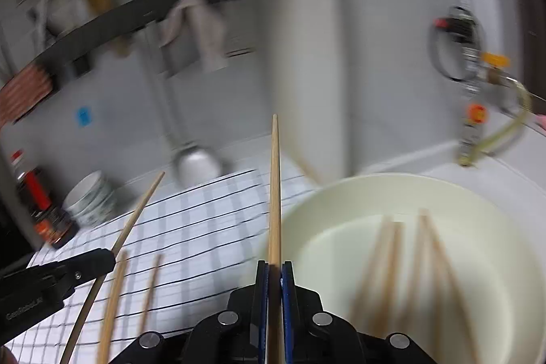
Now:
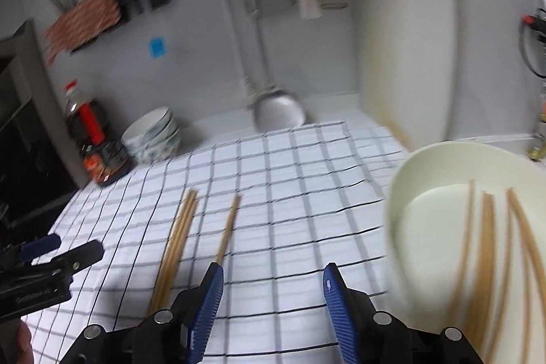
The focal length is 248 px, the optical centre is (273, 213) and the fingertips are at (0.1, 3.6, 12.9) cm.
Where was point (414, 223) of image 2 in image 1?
[309, 267]
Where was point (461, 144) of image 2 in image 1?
[358, 178]
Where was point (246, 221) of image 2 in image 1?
[166, 279]
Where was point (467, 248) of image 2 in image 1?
[368, 282]
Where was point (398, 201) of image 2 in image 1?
[289, 247]
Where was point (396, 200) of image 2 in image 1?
[286, 247]
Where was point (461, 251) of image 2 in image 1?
[359, 287]
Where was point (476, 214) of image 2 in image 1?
[379, 246]
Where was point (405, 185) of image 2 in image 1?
[298, 230]
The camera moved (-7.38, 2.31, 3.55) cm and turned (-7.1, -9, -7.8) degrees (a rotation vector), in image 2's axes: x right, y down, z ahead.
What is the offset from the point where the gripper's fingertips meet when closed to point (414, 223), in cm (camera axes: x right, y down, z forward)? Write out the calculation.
Match in image 1: (309, 267)
Lens distortion: too large to triangulate
Estimated depth ≈ 22.9 cm
Right of the camera ≈ 14.8 cm
Down from the camera ≈ 1.1 cm
Offset = (right, down, depth) − fingertips = (14.8, 1.1, 22.9) − (0.1, 3.6, 12.9) = (14.7, -2.5, 10.0) cm
Between the fingers? no
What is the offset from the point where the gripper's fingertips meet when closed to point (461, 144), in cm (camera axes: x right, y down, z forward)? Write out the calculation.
Match in image 1: (358, 178)
Lens distortion: too large to triangulate
Estimated depth ≈ 22.2 cm
Right of the camera ≈ 22.4 cm
Down from the camera ≈ -8.2 cm
Offset = (right, down, depth) − fingertips = (22.4, -8.2, 22.2) − (0.1, 3.6, 12.9) = (22.3, -11.8, 9.3) cm
Between the fingers? no
